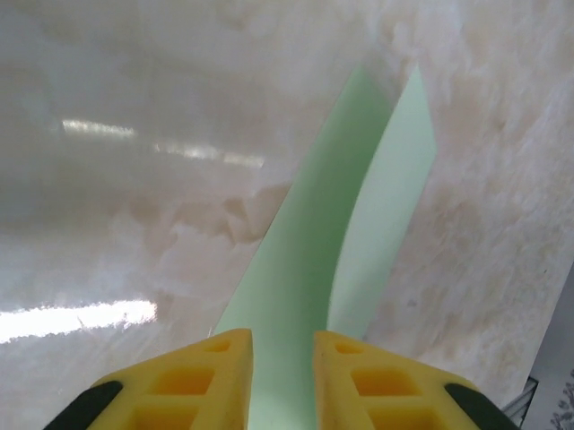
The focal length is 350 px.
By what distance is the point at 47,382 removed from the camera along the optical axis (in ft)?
0.41

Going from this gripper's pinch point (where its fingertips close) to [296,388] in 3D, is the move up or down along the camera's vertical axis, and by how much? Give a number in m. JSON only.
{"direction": "down", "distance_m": 0.067}

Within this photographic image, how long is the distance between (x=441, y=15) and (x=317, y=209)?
0.425 feet

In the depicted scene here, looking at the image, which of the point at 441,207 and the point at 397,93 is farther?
the point at 441,207

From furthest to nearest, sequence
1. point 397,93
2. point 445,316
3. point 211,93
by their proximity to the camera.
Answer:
point 445,316
point 397,93
point 211,93

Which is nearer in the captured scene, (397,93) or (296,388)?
(397,93)

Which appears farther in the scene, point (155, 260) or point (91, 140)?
point (155, 260)

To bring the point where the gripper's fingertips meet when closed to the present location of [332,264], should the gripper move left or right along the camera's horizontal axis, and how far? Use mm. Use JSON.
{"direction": "right", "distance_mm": 28}

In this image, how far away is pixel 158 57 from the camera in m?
0.12

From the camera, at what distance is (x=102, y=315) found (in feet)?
0.42

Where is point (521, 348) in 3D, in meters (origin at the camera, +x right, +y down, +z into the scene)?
(0.344, 0.188, 0.500)

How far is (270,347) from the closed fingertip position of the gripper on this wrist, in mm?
99

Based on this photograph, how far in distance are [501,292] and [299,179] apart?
1.082 ft

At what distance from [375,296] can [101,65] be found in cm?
19.8

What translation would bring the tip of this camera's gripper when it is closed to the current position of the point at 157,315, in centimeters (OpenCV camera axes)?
(-5.1, 0.5, 4.9)

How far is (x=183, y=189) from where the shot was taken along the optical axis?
13.4 cm

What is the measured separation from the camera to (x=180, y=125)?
0.414ft

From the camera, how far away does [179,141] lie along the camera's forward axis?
0.418ft

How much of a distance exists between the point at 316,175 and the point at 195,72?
7.3 centimetres

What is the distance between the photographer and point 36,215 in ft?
0.35

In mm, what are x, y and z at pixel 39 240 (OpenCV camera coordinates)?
(-76, 7, 110)

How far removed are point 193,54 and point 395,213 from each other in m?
0.15

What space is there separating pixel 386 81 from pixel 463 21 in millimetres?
74

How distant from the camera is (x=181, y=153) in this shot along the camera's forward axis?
0.13 meters

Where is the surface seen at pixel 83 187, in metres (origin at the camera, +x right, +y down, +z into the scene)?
(-0.064, -0.010, 0.113)

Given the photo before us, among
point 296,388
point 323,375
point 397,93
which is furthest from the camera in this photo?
point 296,388

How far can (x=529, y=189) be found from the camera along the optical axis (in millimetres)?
343
